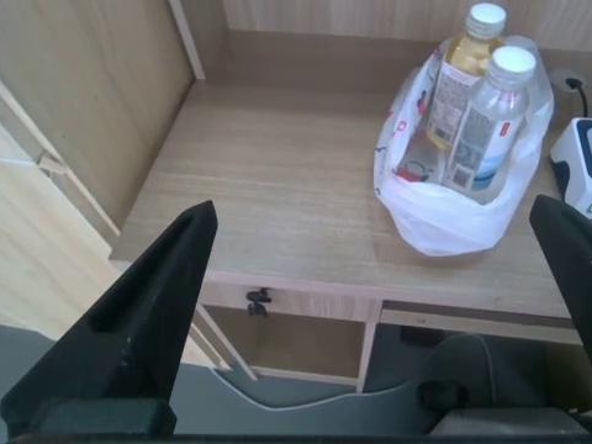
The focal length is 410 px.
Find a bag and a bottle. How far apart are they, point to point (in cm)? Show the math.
Bag: at (450, 226), depth ≈ 42.5 cm
Bottle: at (497, 106), depth ≈ 38.0 cm
Difference across the image ≈ 11.6 cm
Depth difference = 42.5 - 38.0 = 4.5 cm
Straight-line distance = √(difference across the image² + depth difference²) = √(11.6² + 4.5²) = 12.4 cm
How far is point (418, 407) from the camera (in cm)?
105.3
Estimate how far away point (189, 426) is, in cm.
104.5
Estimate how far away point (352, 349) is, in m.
1.02
